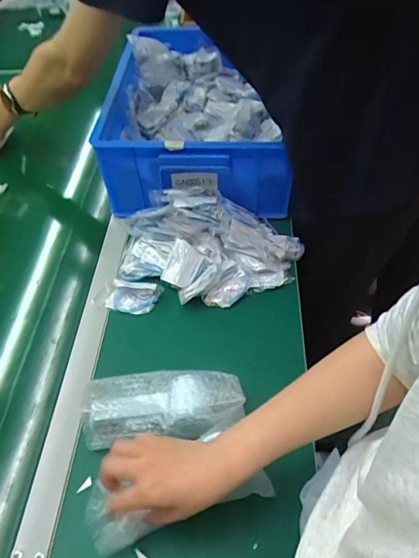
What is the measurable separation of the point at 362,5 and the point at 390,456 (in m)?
0.234

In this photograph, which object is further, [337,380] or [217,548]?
[217,548]

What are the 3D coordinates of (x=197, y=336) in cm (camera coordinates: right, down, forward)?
(-1.9, 9.0, 67.7)

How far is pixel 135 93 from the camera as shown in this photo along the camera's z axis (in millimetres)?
845

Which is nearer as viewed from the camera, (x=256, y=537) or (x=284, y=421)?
(x=284, y=421)

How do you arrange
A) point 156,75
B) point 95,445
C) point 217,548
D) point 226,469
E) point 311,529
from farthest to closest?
point 156,75 → point 95,445 → point 217,548 → point 226,469 → point 311,529

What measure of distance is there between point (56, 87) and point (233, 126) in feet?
1.061

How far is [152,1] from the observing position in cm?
64.2

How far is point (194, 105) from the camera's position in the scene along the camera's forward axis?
0.864 metres

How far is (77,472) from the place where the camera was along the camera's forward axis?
0.515 m

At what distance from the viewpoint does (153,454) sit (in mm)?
412

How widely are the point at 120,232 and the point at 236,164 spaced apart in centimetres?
22.3

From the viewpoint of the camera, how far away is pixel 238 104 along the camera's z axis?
84.4 centimetres

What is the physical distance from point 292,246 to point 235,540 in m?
0.434

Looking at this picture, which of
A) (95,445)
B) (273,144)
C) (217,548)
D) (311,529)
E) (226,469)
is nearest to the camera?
(311,529)

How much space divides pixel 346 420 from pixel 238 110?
24.71 inches

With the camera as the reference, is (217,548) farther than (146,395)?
No

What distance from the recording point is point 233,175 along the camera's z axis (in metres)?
0.703

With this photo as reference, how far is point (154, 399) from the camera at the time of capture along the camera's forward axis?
53.4cm

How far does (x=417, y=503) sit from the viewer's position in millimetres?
212

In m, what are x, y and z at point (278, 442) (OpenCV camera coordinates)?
(0.063, 0.150, 0.395)

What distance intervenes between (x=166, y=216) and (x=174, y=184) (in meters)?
0.063

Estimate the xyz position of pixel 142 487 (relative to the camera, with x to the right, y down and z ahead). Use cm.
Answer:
(-6.2, 19.1, 39.4)
